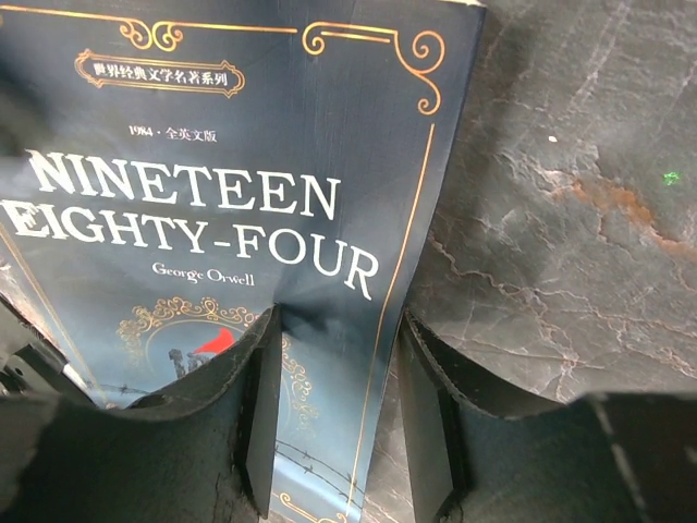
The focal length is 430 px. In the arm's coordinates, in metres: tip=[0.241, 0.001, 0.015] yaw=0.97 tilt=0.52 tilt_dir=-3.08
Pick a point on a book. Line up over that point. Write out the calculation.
Book: at (243, 157)
Spot straight below the gripper: (341, 321)
Offset right in the image ≈ -0.019 m
Offset up in the image ≈ 0.060 m
Image right, in the arm's axes = (cos(yaw), sin(yaw)) = (cos(0.97), sin(0.97)) = (0.565, 0.825)
Image up, in the arm's axes = (-sin(yaw), cos(yaw)) = (-0.825, 0.565)
Move = offset right · image right + offset up · image up = -0.019 · (0.565, 0.825) + 0.060 · (-0.825, 0.565) = (-0.060, 0.018) m
Goal = tip + move = (0.241, 0.001) + (-0.060, 0.018) = (0.181, 0.019) m
Length of the move = √((-0.060)² + 0.018²) = 0.063 m
Already lined up (within 0.02 m)? 0.063 ≥ 0.02, so no
